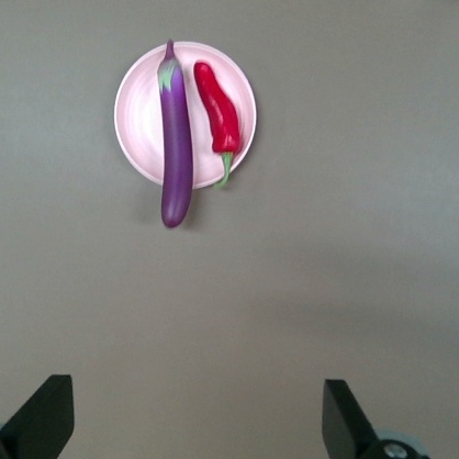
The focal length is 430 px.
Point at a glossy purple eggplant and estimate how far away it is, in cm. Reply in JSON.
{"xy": [176, 197], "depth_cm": 55.8}
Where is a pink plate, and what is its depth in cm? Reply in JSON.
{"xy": [137, 105], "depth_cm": 61.0}
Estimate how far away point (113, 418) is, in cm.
67.7
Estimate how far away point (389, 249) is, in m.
0.646
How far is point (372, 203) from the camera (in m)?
0.637
